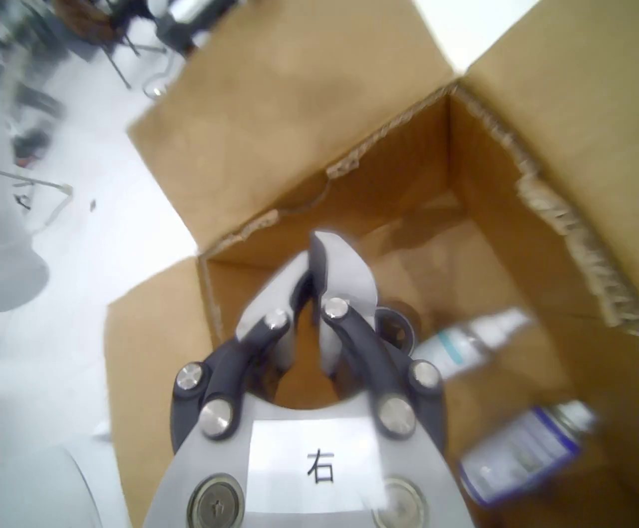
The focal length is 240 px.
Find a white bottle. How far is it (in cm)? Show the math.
Pixel: (462, 347)
Endpoints: (464, 323), (481, 364)
Apparent size = √((481 - 464)² + (364 - 323)²) = 44 px
Actual size ≈ 3.7 cm
Depth = focal length · actual size / apparent size = 240 · 3.7 / 44 = 20.2 cm
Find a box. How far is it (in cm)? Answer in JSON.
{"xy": [491, 189], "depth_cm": 15.5}
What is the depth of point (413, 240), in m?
0.273
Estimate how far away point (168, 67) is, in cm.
205.3
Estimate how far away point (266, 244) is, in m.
0.229
